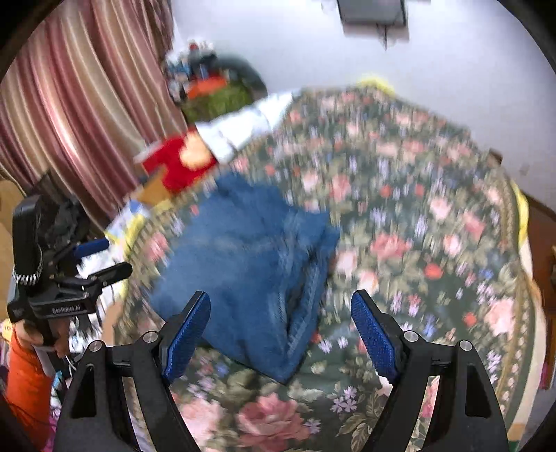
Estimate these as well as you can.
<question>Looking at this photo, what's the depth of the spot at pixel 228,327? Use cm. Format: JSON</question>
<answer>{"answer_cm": 19}</answer>
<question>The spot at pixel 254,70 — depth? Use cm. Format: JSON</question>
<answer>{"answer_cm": 129}</answer>
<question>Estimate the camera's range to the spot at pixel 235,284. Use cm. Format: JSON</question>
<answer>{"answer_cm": 23}</answer>
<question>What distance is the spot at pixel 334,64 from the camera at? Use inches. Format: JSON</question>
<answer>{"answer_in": 43}</answer>
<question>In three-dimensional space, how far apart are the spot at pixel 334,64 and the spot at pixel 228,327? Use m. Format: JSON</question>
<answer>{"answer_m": 1.59}</answer>
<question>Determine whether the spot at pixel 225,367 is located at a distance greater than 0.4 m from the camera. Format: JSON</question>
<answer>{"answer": false}</answer>
